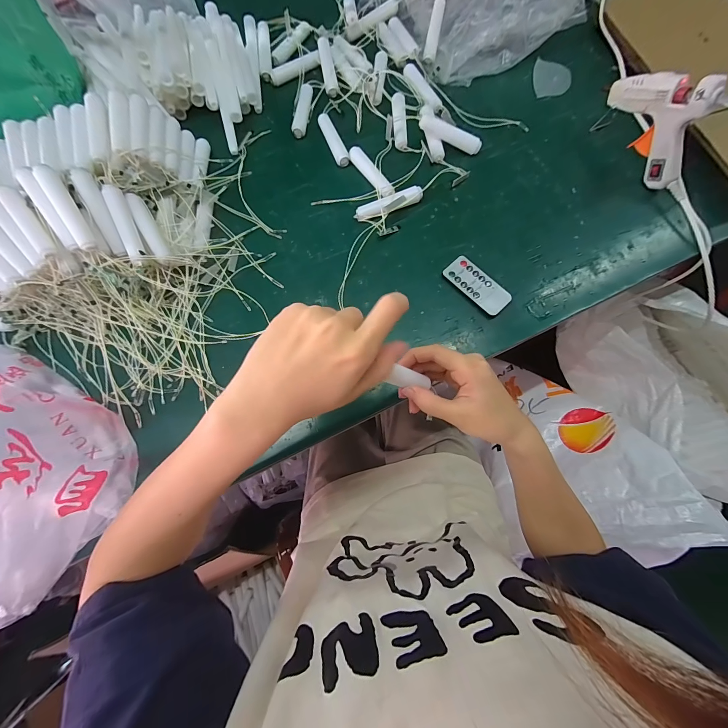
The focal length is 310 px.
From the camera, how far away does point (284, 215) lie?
0.43 meters

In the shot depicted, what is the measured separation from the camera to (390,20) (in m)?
0.51

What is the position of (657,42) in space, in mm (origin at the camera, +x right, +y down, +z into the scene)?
(493, -539, 524)

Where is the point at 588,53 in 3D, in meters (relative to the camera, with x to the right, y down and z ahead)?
(0.356, -0.493, 0.496)

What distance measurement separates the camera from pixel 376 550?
39.2 centimetres

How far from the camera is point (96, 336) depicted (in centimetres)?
36.7

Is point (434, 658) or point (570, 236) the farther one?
point (570, 236)

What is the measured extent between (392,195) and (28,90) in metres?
0.48

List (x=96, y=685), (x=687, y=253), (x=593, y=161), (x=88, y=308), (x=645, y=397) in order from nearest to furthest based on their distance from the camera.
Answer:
(x=96, y=685)
(x=88, y=308)
(x=687, y=253)
(x=593, y=161)
(x=645, y=397)

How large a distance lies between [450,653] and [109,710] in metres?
0.20

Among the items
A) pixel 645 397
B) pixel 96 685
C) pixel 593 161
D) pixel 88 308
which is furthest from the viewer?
pixel 645 397

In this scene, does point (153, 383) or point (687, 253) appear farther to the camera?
point (687, 253)

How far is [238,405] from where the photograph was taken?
19.6 cm

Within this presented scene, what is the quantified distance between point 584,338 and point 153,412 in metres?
0.69

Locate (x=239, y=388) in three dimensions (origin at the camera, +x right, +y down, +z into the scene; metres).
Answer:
(-0.079, 0.016, 0.198)

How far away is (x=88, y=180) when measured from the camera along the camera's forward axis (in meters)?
0.34

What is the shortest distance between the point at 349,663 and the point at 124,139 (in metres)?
0.56

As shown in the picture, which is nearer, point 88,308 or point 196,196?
point 88,308

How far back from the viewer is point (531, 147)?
449 millimetres

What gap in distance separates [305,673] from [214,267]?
1.353ft

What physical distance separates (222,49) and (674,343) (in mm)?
1106

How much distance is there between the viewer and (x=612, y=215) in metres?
0.42

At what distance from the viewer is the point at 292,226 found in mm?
426
